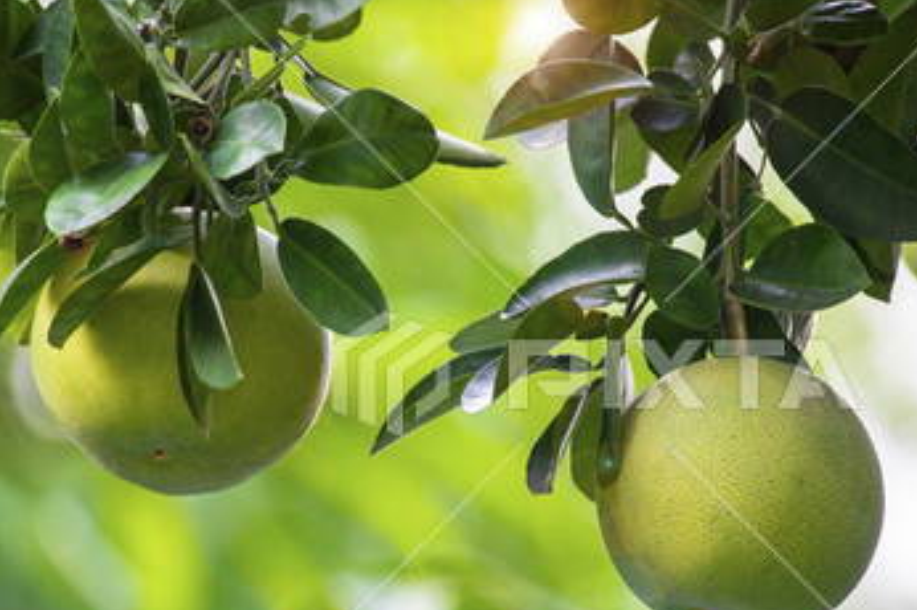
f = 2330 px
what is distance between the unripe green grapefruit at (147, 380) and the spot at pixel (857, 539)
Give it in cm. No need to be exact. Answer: 30
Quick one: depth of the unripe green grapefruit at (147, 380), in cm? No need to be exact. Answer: 97
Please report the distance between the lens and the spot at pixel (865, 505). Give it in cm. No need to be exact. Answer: 93
